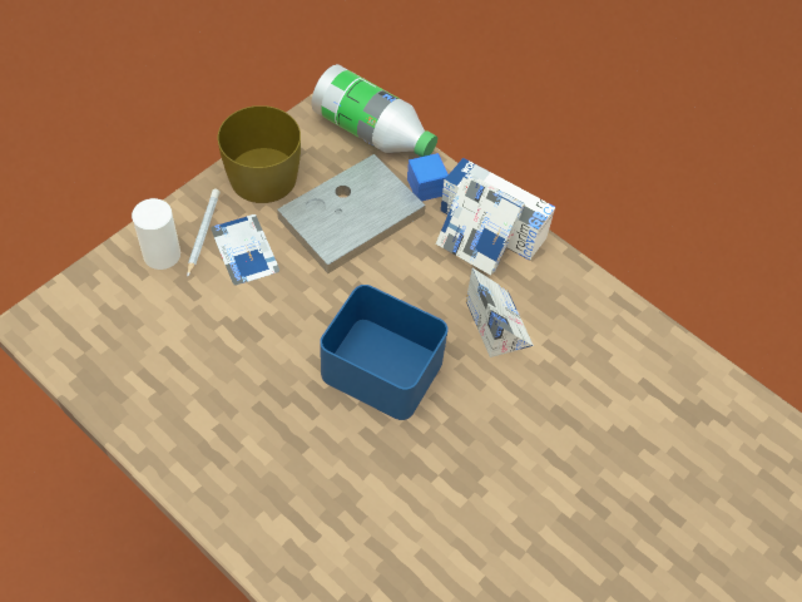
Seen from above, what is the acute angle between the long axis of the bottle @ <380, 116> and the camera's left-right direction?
Around 35°.

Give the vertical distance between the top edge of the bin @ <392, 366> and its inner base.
Around 6cm.

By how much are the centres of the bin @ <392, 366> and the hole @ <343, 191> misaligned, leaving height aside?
Around 23cm.

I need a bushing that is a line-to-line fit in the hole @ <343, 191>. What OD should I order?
Around 2cm.

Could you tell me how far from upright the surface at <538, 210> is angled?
Around 90°.

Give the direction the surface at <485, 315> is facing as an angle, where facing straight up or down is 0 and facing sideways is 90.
Around 89°.

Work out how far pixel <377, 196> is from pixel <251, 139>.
Around 17cm.

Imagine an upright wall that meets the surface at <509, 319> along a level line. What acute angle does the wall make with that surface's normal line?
Around 52°.

